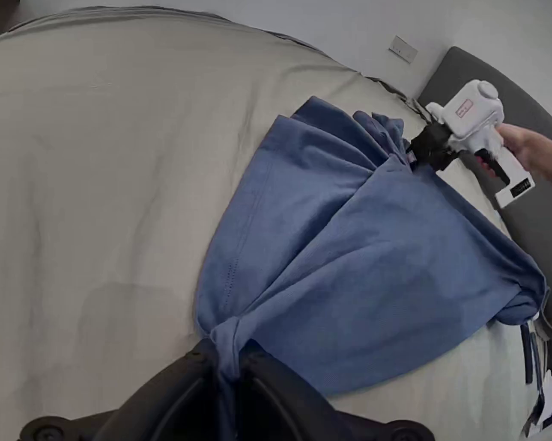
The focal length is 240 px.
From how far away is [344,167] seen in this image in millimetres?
251

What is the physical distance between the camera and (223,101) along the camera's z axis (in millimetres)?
270

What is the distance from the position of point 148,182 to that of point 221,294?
9.5cm

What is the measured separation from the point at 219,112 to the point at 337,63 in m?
0.991

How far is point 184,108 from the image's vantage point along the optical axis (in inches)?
9.03

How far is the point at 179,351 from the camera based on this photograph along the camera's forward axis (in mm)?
101

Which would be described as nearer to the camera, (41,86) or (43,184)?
(43,184)

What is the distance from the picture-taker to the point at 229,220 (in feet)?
0.524

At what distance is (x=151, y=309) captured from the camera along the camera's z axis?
0.107 metres

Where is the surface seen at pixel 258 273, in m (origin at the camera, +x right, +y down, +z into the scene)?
(-0.010, 0.031, 0.141)

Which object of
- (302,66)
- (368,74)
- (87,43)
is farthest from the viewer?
(368,74)

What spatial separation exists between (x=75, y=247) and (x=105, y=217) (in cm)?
2.8

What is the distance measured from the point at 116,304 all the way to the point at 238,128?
20.3cm

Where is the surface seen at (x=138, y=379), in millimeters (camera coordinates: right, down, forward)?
(-61, 74, 83)

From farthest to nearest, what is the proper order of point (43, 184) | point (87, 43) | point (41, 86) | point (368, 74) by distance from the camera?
point (368, 74), point (87, 43), point (41, 86), point (43, 184)

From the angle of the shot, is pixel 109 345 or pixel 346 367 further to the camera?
pixel 346 367

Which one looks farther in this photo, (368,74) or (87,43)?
(368,74)

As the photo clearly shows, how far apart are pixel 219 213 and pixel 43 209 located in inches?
4.78

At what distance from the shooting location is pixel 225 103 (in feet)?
0.877

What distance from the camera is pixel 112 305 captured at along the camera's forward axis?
0.322 feet

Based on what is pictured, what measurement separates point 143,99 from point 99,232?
0.578 ft

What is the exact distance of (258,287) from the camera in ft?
0.444

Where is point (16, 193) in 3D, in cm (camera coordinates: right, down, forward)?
(-17.4, -2.3, 10.0)
